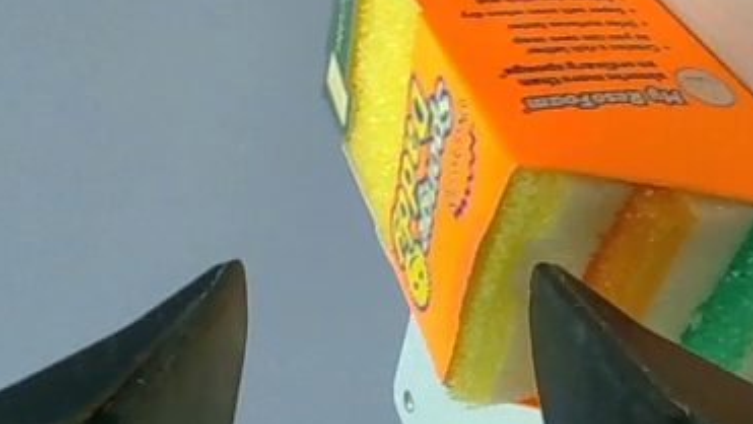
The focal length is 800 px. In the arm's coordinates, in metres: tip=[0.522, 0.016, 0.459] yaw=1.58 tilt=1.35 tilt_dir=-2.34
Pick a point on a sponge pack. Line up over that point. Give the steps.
Sponge pack: pixel (532, 116)
Spot straight below the gripper: (487, 277)
Gap right in the picture ≈ 0.001 m
Gap up in the picture ≈ 0.031 m
Picture right, in the arm's axes = (cos(yaw), sin(yaw)) = (cos(1.58), sin(1.58)) = (-0.009, 1.000)
Picture up, in the arm's axes = (-sin(yaw), cos(yaw)) = (-1.000, -0.009)
Move = gap right × picture right + gap up × picture up = 0.001 × (-0.009, 1.000) + 0.031 × (-1.000, -0.009) = (-0.031, 0.001) m
New position = tip + move = (0.522, 0.016) + (-0.031, 0.001) = (0.491, 0.017) m
Length of the move = √((-0.031)² + 0.001²) = 0.031 m
Lined up to begin with (within 0.02 m)? 0.031 ≥ 0.02, so no
